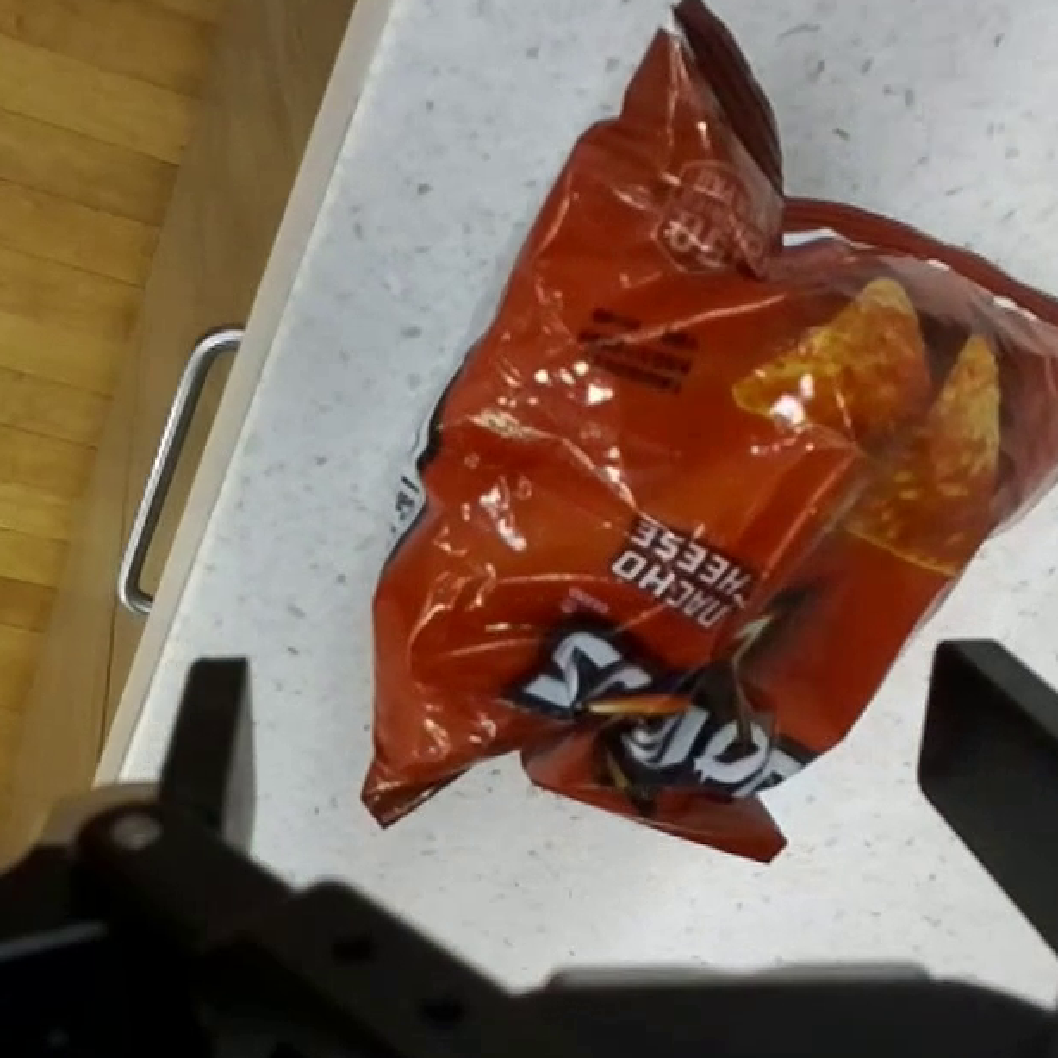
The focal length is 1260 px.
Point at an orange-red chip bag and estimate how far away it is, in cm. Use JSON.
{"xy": [767, 400], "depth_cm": 17.2}
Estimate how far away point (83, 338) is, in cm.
110.5
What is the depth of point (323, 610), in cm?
25.8
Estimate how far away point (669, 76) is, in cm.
17.5
